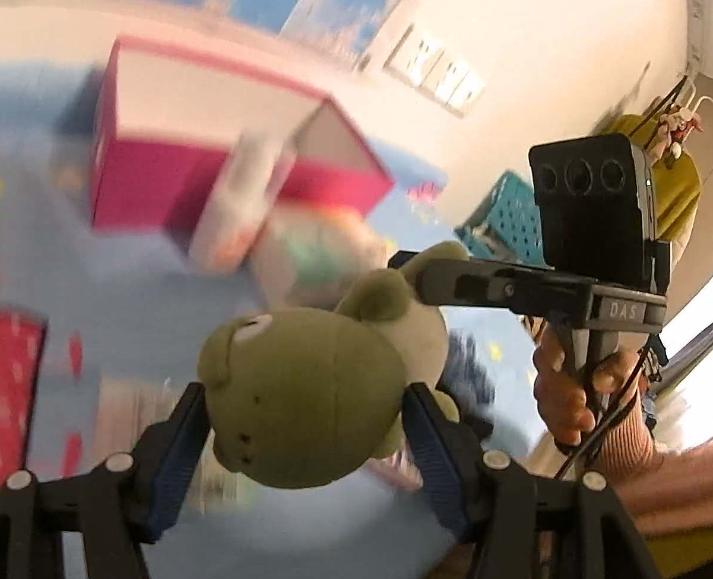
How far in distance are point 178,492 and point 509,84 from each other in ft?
2.77

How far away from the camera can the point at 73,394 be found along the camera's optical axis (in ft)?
0.50

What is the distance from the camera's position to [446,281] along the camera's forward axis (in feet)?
0.46

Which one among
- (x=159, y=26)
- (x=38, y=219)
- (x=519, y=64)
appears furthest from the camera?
(x=519, y=64)

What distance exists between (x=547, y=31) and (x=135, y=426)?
2.991 feet

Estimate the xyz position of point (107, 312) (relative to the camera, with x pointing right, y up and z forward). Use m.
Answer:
(-0.161, -0.015, 0.197)

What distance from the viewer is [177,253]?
0.27 meters

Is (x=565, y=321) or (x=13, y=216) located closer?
(x=565, y=321)

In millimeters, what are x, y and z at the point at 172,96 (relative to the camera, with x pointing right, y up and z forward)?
(-195, 217, 325)

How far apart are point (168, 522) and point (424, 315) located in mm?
109

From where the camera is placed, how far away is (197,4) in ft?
0.92

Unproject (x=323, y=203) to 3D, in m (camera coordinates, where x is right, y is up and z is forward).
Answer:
(-0.030, 0.083, 0.345)

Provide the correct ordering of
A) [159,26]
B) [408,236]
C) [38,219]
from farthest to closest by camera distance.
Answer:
[408,236] > [159,26] > [38,219]

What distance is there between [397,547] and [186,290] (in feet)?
0.81

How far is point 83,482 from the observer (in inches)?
2.08

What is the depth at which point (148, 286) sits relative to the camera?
0.23 metres

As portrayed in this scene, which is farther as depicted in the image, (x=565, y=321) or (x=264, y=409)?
(x=565, y=321)

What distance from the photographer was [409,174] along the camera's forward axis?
687 mm

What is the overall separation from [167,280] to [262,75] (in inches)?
10.80

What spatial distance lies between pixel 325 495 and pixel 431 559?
0.11m

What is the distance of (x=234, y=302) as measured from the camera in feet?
0.90

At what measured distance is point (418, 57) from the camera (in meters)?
0.49

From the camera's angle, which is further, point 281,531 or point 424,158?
point 424,158
